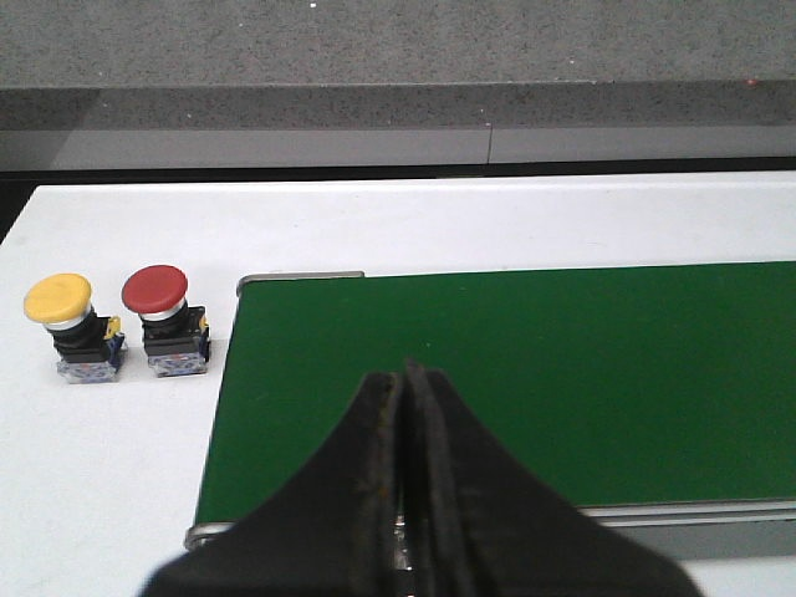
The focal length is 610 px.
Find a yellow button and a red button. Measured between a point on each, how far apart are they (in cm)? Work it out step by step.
Yellow button: pixel (59, 299), depth ≈ 36.7 cm
Red button: pixel (156, 289), depth ≈ 37.2 cm
Offset in the image plane ≈ 5.6 cm
Depth offset = 37.2 − 36.7 = 0.5 cm
Straight-line distance = √(offset in the image plane² + depth offset²) = √(5.6² + 0.5²) = 5.6 cm
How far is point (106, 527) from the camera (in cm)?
34.6
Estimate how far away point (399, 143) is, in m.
0.540
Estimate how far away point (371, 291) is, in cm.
37.6
